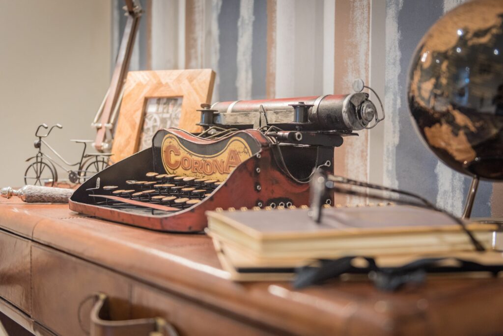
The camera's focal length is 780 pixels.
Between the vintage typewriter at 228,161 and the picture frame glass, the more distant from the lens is the picture frame glass.
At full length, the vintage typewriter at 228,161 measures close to 32.9 cm.
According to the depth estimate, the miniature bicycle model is 114.5 cm from the camera.
